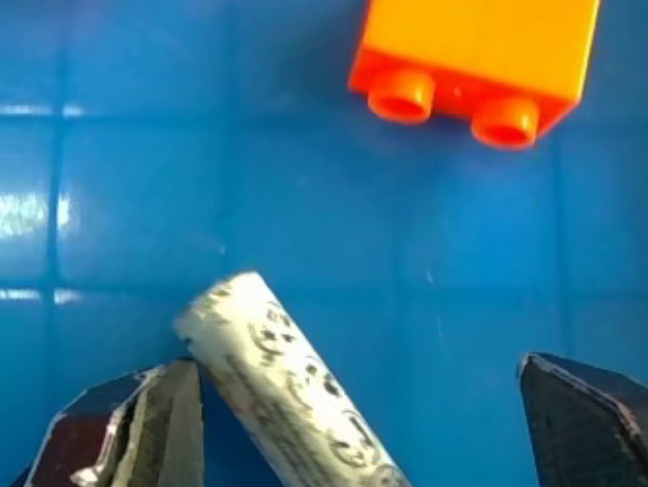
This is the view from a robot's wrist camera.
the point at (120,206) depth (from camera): 11 centimeters
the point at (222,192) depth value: 12 centimeters
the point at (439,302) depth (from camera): 12 centimeters
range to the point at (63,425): 8 centimeters
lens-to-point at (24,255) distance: 11 centimeters
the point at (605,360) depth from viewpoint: 12 centimeters
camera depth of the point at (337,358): 11 centimeters
